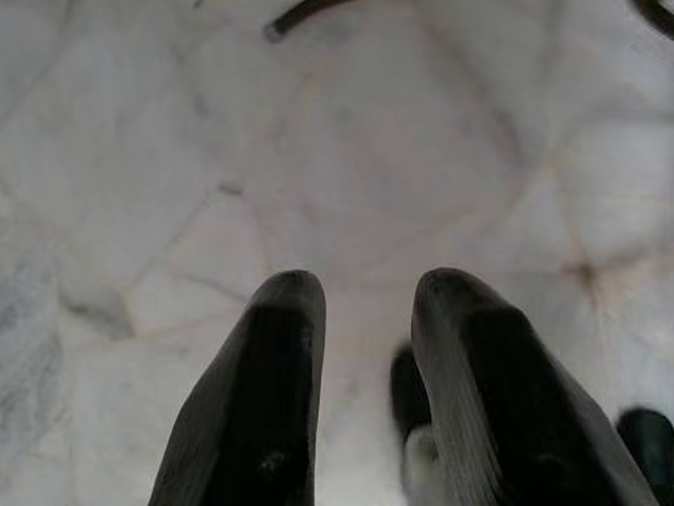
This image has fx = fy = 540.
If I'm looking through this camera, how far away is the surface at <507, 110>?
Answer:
roughly 27.1 in
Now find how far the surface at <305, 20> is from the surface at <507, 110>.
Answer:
roughly 11.9 in
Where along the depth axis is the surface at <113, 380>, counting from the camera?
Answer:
roughly 26.7 in
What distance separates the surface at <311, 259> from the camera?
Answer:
roughly 26.5 in
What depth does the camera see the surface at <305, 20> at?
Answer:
roughly 29.3 in
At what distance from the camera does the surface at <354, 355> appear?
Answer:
roughly 25.6 in
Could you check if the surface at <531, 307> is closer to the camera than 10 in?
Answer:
no
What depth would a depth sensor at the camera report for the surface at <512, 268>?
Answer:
roughly 25.7 in
